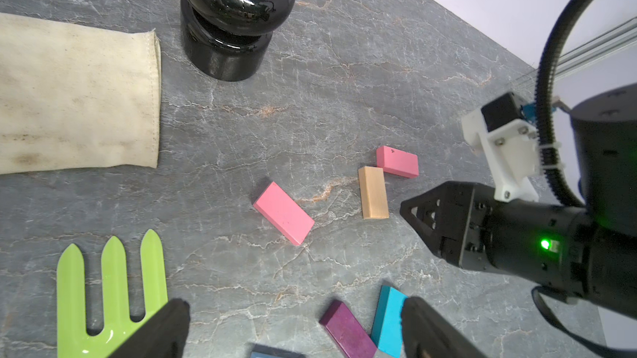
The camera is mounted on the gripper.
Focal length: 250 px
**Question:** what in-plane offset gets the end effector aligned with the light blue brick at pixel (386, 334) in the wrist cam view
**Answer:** 10.3 cm right, 17.5 cm down.

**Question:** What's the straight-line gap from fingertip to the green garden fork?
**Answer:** 17.9 cm.

